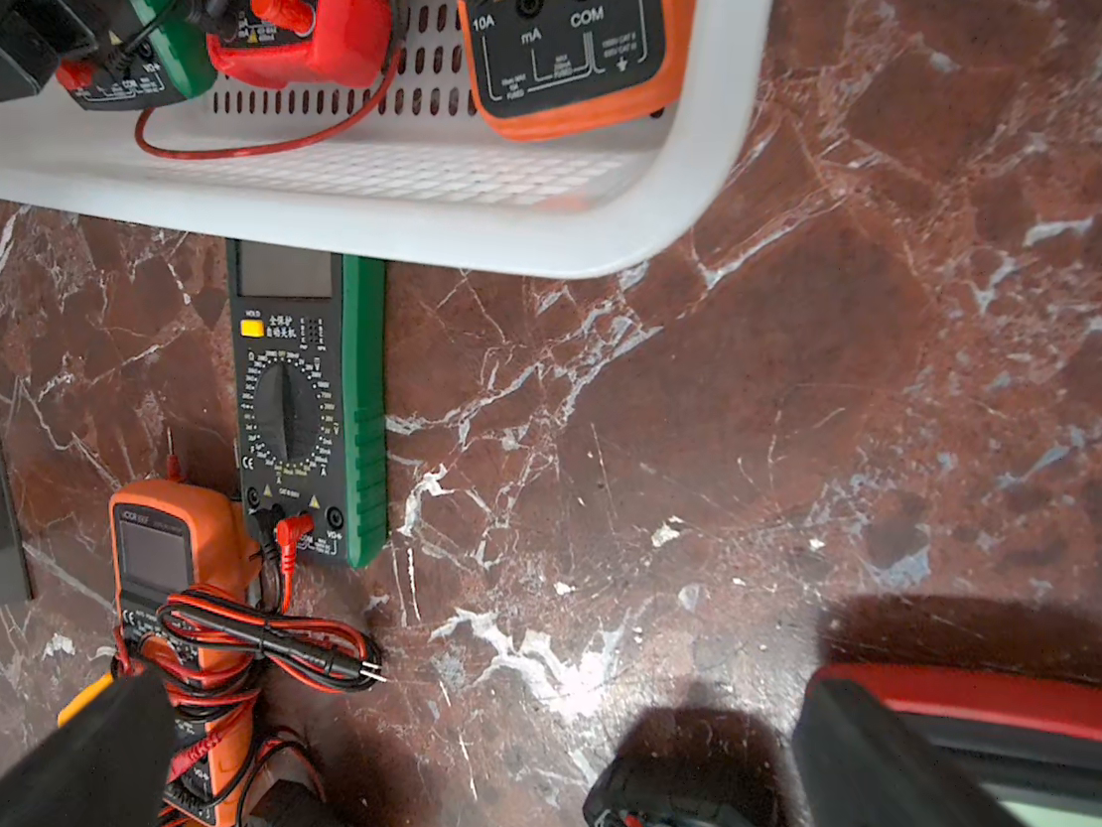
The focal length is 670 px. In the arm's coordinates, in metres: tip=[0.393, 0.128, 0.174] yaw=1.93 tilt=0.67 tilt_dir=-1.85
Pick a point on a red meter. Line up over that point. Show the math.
Red meter: at (1044, 757)
Spot straight below the gripper: (736, 443)
Gap right in the picture ≈ 0.084 m
Gap up in the picture ≈ -0.059 m
Picture right, in the arm's axes = (cos(yaw), sin(yaw)) = (cos(1.93), sin(1.93)) = (-0.352, 0.936)
Picture up, in the arm's axes = (-sin(yaw), cos(yaw)) = (-0.936, -0.352)
Move = gap right × picture right + gap up × picture up = 0.084 × (-0.352, 0.936) + (-0.059) × (-0.936, -0.352) = (0.026, 0.099) m
Target = tip + move = (0.393, 0.128) + (0.026, 0.099) = (0.419, 0.227) m
Length of the move = √(0.026² + 0.099²) = 0.102 m
Already lined up (within 0.02 m)? 0.102 ≥ 0.02, so no
